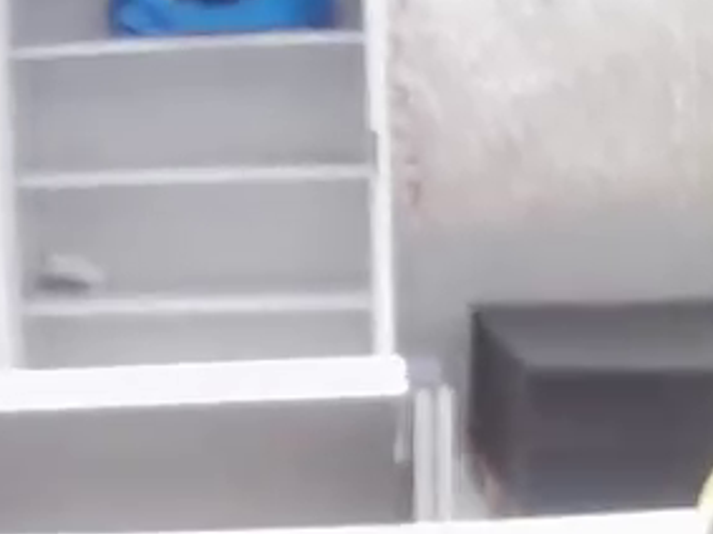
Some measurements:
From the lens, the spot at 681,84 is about 444.0 cm away.
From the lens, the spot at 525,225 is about 449.6 cm away.
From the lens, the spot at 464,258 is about 450.6 cm away.
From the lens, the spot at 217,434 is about 153.9 cm away.
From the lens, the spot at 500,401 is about 357.4 cm away.
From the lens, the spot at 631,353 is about 349.3 cm away.
